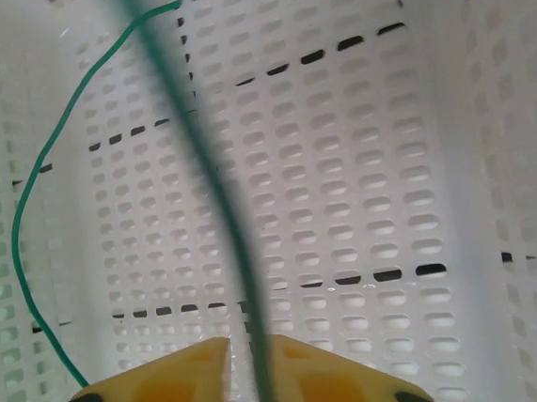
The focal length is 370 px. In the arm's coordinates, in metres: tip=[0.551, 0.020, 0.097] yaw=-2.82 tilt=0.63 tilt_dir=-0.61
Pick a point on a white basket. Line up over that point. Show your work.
White basket: pixel (361, 158)
Spot straight below the gripper: (316, 300)
Offset right in the picture ≈ 0.021 m
Offset up in the picture ≈ 0.060 m
Picture right, in the arm's axes = (cos(yaw), sin(yaw)) = (cos(-2.82), sin(-2.82)) = (-0.949, -0.316)
Picture up, in the arm's axes = (-sin(yaw), cos(yaw)) = (0.316, -0.949)
Move = offset right · picture right + offset up · picture up = 0.021 · (-0.949, -0.316) + 0.060 · (0.316, -0.949) = (-0.001, -0.064) m
Goal = tip + move = (0.551, 0.020) + (-0.001, -0.064) = (0.550, -0.044) m
Distance to move = √((-0.001)² + (-0.064)²) = 0.064 m
Lined up before moving (within 0.02 m)? 0.064 ≥ 0.02, so no
